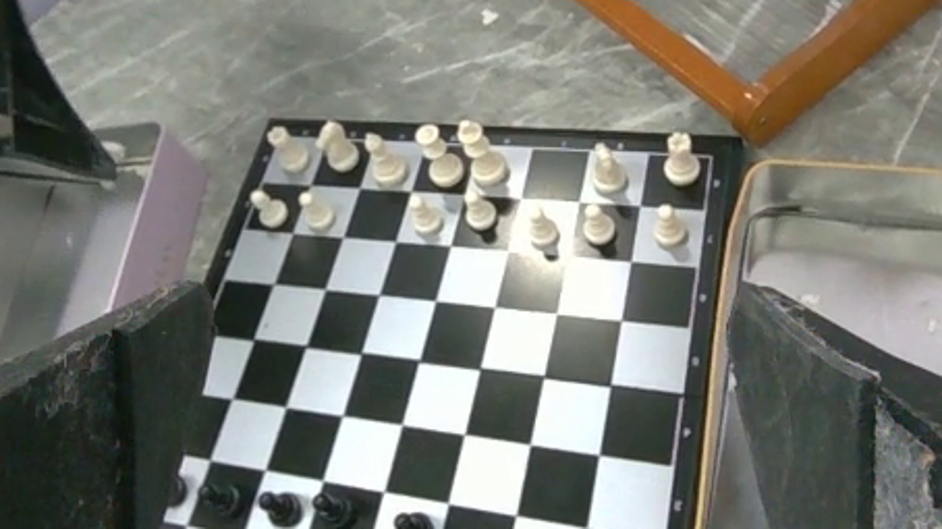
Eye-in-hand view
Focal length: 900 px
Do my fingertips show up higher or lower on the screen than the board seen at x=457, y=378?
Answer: higher
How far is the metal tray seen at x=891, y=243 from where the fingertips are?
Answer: 0.337 metres
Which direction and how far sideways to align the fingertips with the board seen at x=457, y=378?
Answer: 0.016 metres left
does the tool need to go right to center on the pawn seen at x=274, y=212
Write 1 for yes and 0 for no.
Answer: 0
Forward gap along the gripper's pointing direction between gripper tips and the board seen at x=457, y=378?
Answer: 0.130 metres
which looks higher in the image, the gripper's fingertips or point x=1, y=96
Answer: point x=1, y=96
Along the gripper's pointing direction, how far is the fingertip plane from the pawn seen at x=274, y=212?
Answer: 0.238 metres
